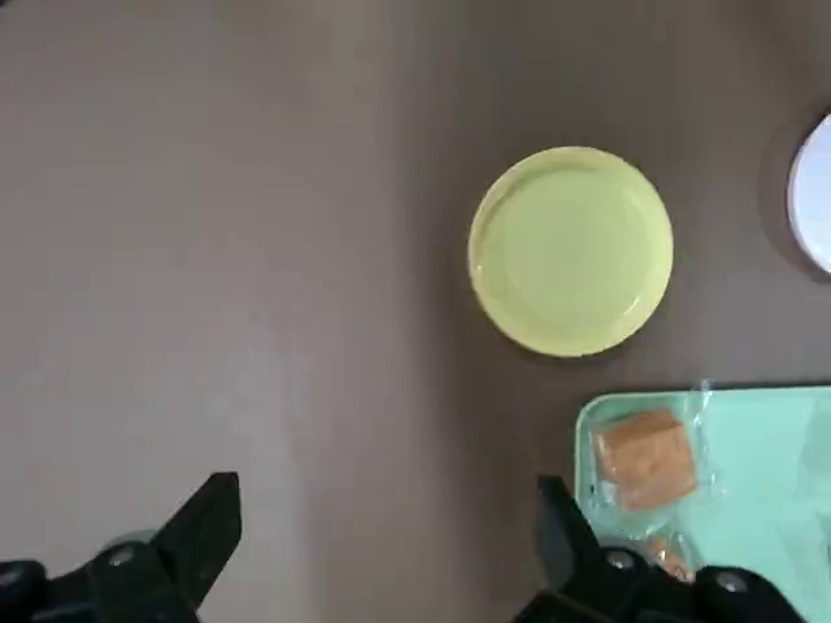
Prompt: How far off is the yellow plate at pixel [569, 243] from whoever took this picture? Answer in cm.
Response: Close to 46.0 centimeters.

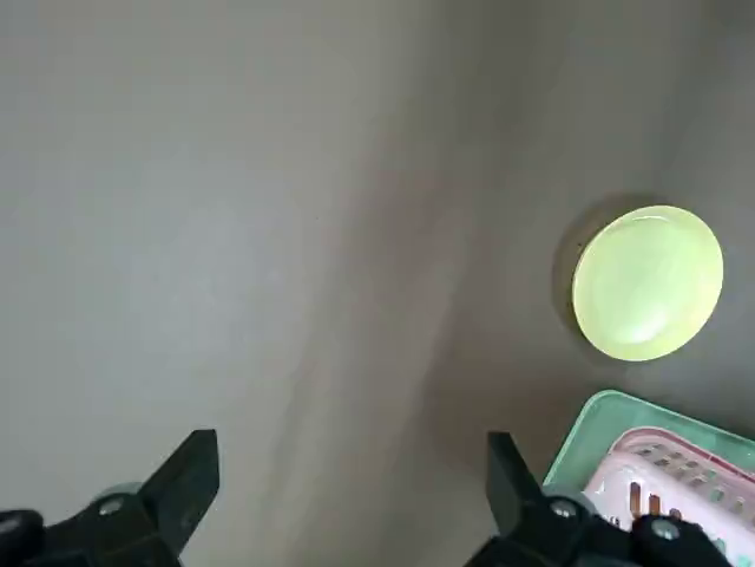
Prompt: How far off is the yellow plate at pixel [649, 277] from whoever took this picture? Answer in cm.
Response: Close to 54.3 centimeters.

